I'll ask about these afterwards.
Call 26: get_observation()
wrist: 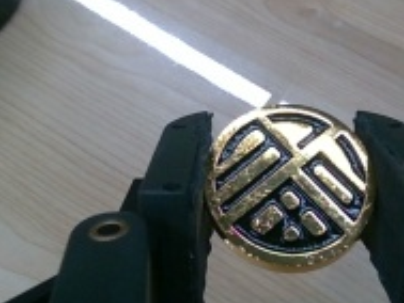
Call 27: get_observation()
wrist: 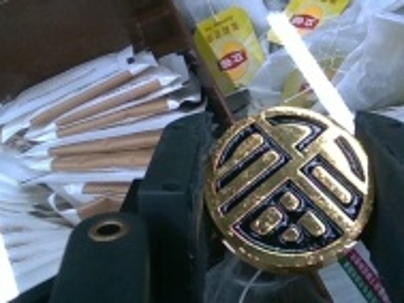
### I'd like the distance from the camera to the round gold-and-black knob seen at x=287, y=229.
8.4 centimeters

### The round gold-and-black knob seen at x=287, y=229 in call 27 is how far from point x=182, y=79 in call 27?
11.1 centimeters

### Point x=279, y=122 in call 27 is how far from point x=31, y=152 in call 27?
11.2 centimeters

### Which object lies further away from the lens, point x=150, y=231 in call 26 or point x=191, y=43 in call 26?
point x=191, y=43 in call 26

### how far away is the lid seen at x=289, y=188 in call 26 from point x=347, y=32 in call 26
16.1 centimeters

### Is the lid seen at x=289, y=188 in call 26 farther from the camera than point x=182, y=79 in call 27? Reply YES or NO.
NO

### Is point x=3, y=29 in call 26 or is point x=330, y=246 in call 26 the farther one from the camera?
point x=3, y=29 in call 26

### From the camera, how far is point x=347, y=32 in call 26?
22.2 centimeters

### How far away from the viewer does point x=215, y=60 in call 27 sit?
18.7 centimeters

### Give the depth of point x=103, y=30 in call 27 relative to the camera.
21.2 centimeters

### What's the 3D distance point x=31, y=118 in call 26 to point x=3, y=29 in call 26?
6.1 centimeters

